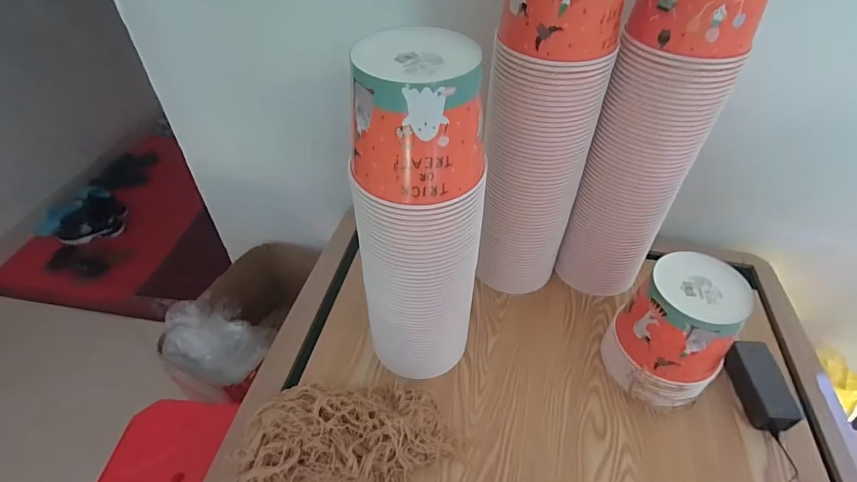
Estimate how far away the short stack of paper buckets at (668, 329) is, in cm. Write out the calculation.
Opposite edges: (715, 258), (636, 397)
True size ≈ 24.6 cm
Size in the image = √((715 - 636)² + (397 - 258)²) = 160 px
Focal length ≈ 450 px
Depth = focal length · true size / size in the image = 450 · 24.6 / 160 = 69.2 cm
